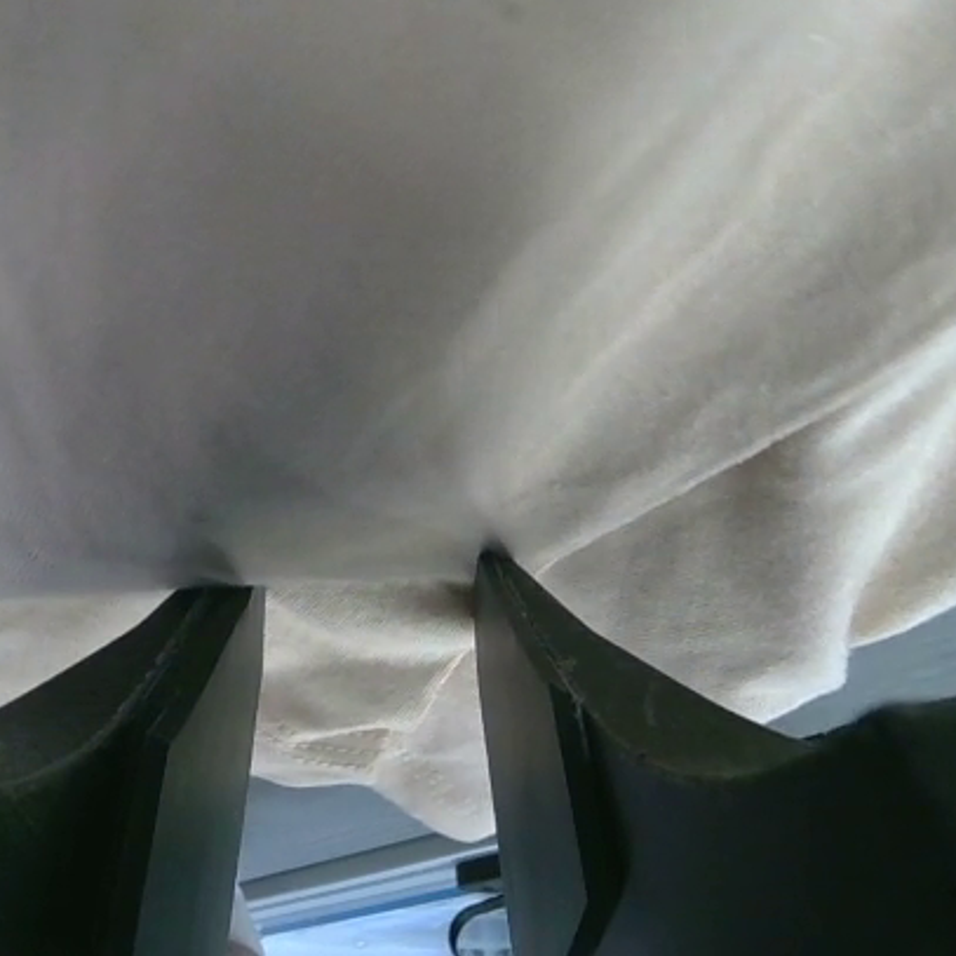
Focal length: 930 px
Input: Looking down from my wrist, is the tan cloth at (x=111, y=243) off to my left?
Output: Yes.
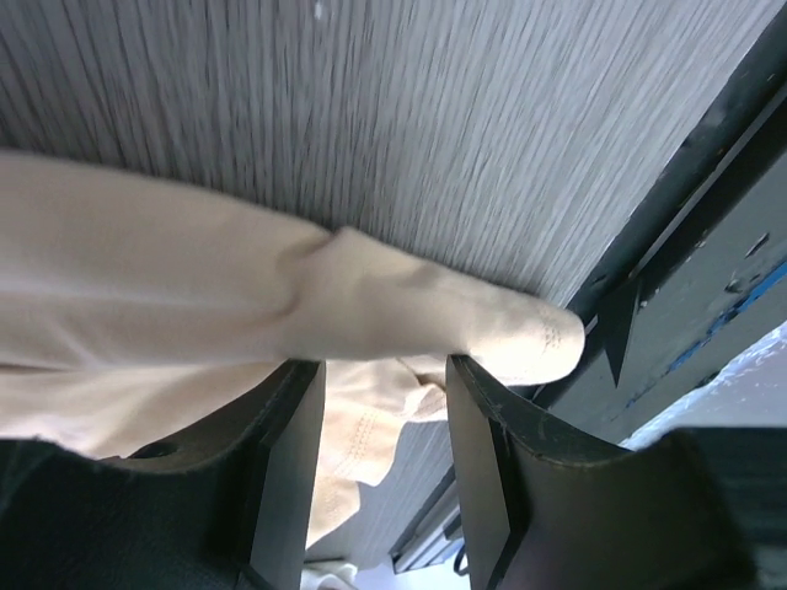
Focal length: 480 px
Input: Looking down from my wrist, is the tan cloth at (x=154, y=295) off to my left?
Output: Yes.
